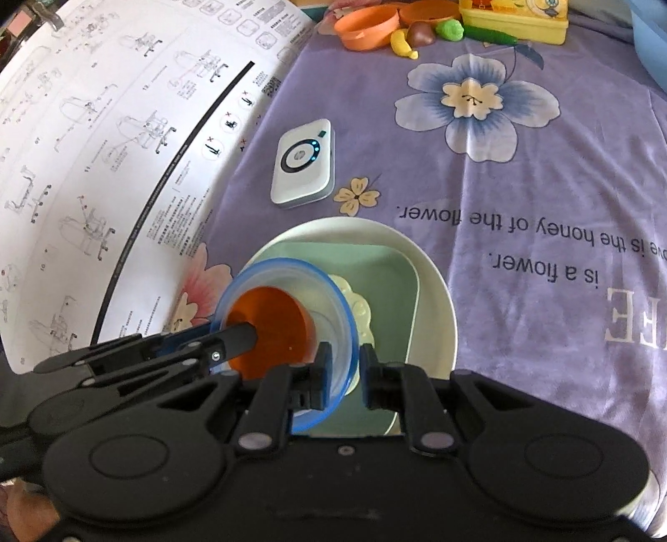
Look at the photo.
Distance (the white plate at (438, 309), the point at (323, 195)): 14.5 cm
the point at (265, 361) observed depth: 18.0 cm
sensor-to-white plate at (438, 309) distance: 18.7 cm
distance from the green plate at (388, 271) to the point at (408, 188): 8.1 cm
